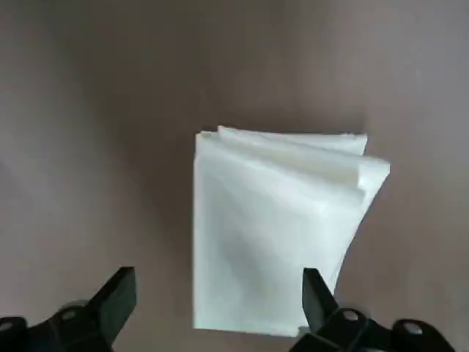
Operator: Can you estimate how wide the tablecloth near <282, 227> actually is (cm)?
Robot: 19.4
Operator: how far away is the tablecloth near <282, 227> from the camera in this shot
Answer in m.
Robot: 0.319
